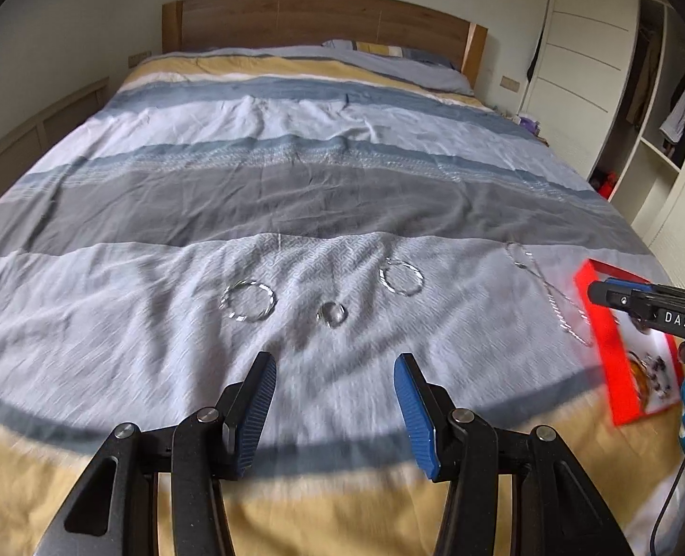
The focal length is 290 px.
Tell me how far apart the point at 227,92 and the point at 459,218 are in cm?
74.8

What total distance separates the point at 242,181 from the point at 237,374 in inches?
9.53

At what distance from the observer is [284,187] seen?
1.060ft

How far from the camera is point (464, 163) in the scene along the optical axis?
1.597 ft

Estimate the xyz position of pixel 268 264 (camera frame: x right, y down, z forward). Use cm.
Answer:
(-6.2, -1.2, 23.9)

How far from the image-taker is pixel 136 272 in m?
0.208

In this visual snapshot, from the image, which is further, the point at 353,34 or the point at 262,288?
the point at 353,34

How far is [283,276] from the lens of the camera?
0.762 feet

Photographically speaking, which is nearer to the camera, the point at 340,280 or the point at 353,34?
the point at 340,280

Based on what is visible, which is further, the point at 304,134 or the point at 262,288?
the point at 304,134

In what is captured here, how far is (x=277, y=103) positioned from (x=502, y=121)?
0.904 meters

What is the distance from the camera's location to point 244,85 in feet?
2.489

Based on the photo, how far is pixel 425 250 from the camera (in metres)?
0.281

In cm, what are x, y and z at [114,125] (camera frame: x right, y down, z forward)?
(-55.5, -38.1, 47.9)

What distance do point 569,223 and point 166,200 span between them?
0.628m

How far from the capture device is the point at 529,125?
4.639ft

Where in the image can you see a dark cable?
(665, 506)

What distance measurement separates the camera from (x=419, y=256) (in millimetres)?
275
